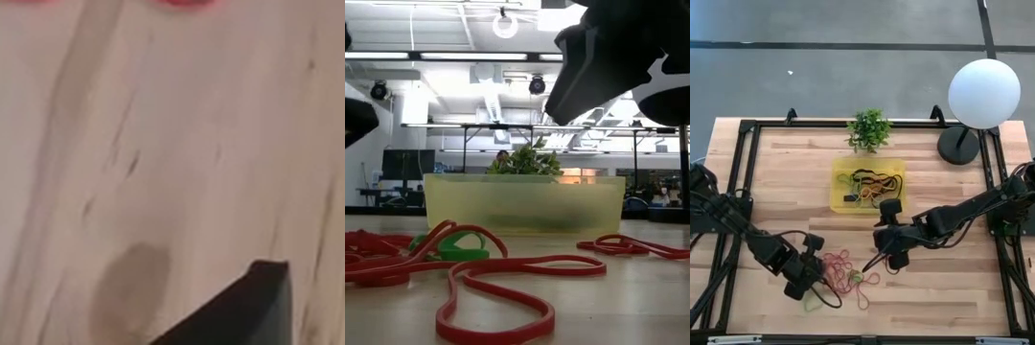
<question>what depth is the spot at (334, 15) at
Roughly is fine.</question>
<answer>24 cm</answer>
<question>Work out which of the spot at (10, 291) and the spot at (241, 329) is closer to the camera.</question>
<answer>the spot at (241, 329)</answer>
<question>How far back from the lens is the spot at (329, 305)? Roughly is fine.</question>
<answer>22 cm</answer>
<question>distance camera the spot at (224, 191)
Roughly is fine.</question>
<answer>22 cm</answer>
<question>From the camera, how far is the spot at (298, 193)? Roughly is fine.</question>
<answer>22 cm</answer>
